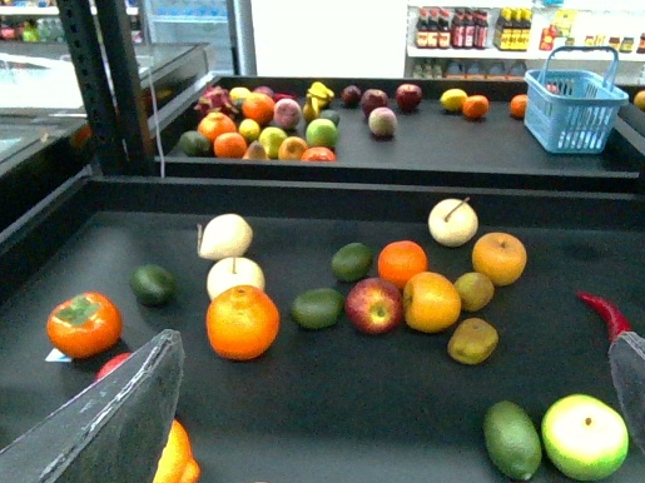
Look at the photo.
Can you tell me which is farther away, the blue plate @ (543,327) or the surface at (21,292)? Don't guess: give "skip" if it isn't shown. skip
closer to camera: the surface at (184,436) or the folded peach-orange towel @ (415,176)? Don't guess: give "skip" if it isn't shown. skip
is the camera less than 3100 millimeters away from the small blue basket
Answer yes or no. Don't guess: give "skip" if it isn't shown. Yes.
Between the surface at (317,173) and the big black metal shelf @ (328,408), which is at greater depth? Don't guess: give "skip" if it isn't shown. The surface at (317,173).
